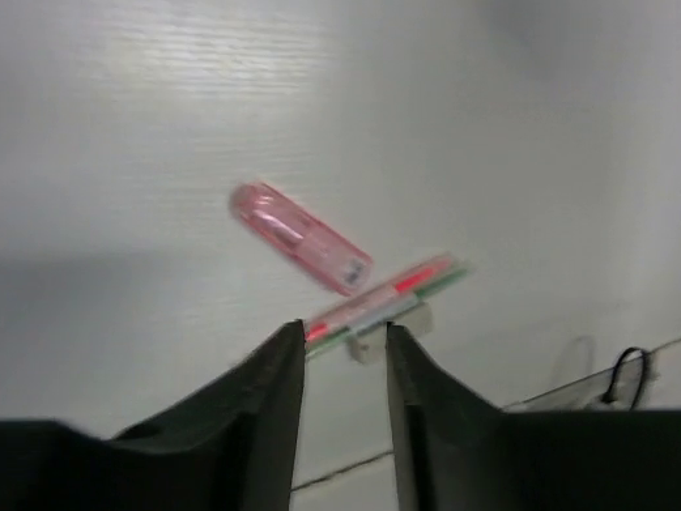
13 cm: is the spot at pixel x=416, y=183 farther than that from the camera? Yes.
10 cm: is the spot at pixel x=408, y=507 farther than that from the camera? No.
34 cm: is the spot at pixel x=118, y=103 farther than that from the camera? No.
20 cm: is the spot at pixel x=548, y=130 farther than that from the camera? Yes.
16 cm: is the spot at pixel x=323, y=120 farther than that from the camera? Yes.
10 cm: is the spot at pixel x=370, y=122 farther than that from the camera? Yes.
